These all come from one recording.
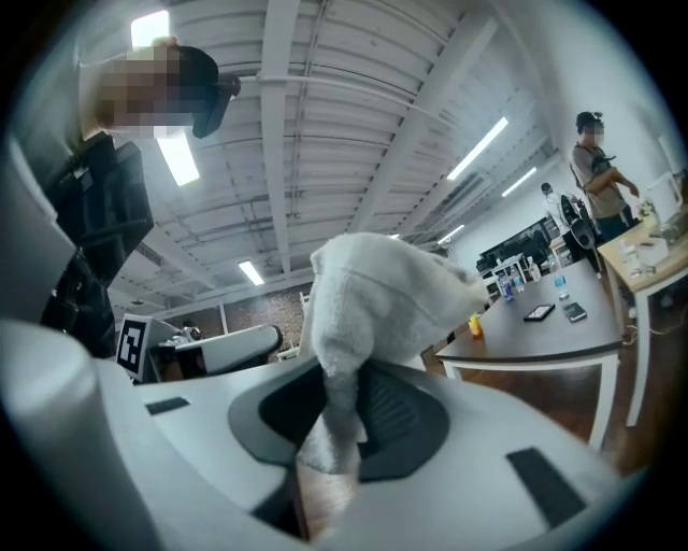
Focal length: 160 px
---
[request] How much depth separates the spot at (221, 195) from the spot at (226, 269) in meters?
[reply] The additional distance from the camera to the spot at (226, 269), beyond the spot at (221, 195), is 1.7m.
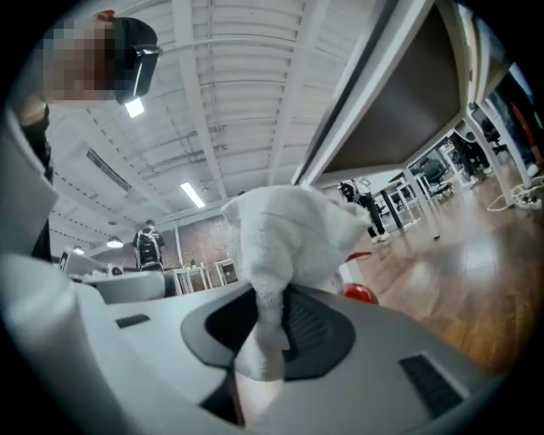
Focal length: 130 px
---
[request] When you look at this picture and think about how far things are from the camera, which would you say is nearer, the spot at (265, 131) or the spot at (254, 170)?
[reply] Out of the spot at (265, 131) and the spot at (254, 170), closest to the camera is the spot at (265, 131).
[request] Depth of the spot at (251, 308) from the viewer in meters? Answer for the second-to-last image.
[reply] Measured from the camera, the spot at (251, 308) is 4.1m away.
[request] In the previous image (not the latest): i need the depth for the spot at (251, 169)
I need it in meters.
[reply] The range from the camera to the spot at (251, 169) is 1.6m.
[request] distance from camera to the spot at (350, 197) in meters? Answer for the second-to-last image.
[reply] The spot at (350, 197) sits 2.8m from the camera.
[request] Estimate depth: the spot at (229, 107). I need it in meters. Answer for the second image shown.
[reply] The depth at the spot at (229, 107) is 1.9m.
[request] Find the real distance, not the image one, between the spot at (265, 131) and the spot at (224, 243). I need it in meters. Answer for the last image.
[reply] From the spot at (265, 131) to the spot at (224, 243) it is 3.6m.
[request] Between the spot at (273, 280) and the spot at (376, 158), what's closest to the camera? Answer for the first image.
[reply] In the comparison between the spot at (273, 280) and the spot at (376, 158), the closer to the camera is the spot at (376, 158).
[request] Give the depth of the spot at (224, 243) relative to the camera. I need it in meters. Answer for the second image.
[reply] The spot at (224, 243) appears at a camera distance of 4.2m.
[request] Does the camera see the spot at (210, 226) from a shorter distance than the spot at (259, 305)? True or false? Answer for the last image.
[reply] false
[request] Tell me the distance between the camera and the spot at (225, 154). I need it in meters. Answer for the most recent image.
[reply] From where the picture was taken, the spot at (225, 154) is about 3.0m away.
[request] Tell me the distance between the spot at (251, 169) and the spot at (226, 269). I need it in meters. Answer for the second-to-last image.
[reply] The distance of the spot at (251, 169) from the spot at (226, 269) is about 2.8m.
